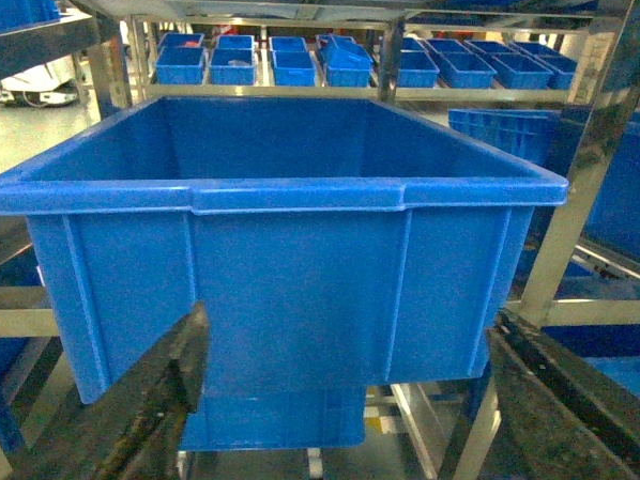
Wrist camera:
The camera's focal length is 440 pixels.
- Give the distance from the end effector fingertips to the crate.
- ~7.0 in
